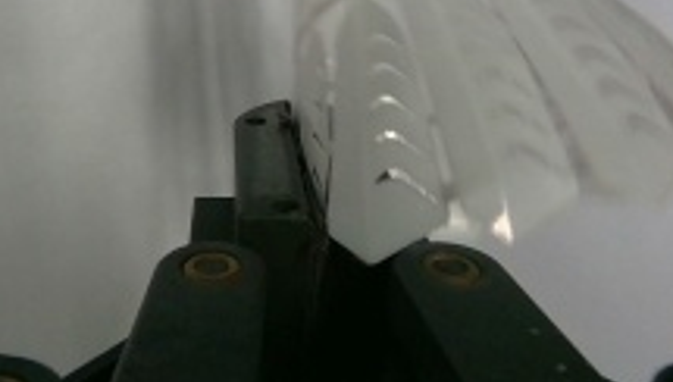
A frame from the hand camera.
### The shuttlecock near (458,57) — depth in inches?
Approximately 3.2 inches

### Distance of the surface at (502,311) from the lens in inches?
Approximately 2.9 inches

### How far back from the lens is the surface at (111,17) in inches?
Approximately 6.1 inches

